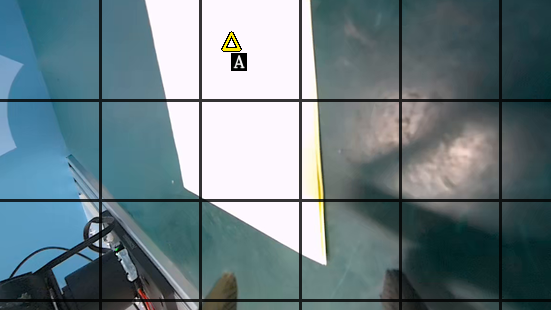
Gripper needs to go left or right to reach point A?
left
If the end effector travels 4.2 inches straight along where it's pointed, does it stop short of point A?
no
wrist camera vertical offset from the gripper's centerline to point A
2.1 inches up
